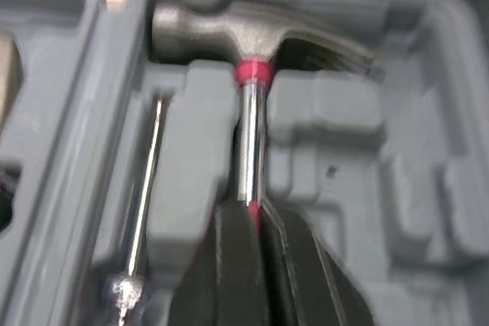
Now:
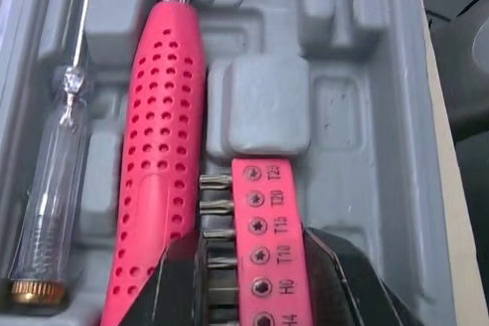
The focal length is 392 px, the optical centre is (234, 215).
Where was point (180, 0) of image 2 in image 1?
[258, 201]
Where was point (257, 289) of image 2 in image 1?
out of view
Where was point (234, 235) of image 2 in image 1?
out of view
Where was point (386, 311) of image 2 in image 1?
on the gripper
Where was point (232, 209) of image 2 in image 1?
out of view
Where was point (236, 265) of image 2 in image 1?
out of view
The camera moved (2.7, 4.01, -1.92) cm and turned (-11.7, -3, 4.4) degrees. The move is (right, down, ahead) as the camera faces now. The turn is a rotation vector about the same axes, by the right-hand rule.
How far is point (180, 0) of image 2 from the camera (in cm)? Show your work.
Match in image 1: (258, 201)
Lens distortion: small
With the camera's turn undone = (258, 201) rotated by (11.7, 3, -4.4) degrees = (275, 116)
Shift in y = 116 − 0 = 116 px
Pixels from centre = 116 − 215 = -99 px
Depth = (focal length × move down − pixels from centre × move ahead) ÷ shift = (392 × 4.01 − (-99) × (-1.92)) ÷ 116 = (1571.92 − 190.08) ÷ 116 = 1381.84 ÷ 116 = 11.9 cm
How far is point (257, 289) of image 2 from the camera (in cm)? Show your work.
Match in image 1: out of view, so can't triangulate
Depth by eye ≈ 8.7 cm
